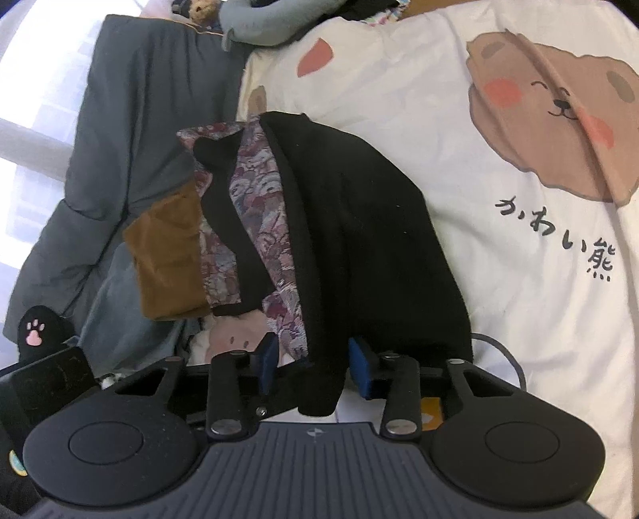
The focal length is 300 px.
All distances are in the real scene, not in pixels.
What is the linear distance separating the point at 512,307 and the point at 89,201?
0.794 m

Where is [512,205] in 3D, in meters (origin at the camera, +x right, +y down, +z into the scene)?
(0.140, -0.048, 0.176)

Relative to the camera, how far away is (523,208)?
0.555 feet

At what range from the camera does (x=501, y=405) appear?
62 millimetres

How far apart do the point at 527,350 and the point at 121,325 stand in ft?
1.993

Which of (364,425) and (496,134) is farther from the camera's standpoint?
(496,134)

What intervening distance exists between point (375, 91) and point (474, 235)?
23.7cm

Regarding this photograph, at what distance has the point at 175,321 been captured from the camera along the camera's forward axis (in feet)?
1.672

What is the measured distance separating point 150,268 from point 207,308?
129 mm

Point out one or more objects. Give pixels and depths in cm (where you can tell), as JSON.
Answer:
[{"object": "brown garment", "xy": [172, 255], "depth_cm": 48.3}, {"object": "black jacket", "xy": [359, 223]}, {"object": "grey duvet", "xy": [132, 132], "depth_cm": 50.2}, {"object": "cream bear-print quilt", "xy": [499, 279], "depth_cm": 17.4}]

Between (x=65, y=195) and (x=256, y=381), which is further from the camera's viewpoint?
(x=65, y=195)

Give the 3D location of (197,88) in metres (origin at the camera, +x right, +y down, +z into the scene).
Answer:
(-0.245, -0.380, 0.496)

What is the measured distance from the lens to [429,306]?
0.165 m

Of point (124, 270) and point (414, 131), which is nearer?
point (414, 131)

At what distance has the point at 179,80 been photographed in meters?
0.475

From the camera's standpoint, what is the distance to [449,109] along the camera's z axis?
0.234 metres

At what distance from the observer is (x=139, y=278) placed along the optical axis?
18.72 inches

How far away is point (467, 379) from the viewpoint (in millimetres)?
86
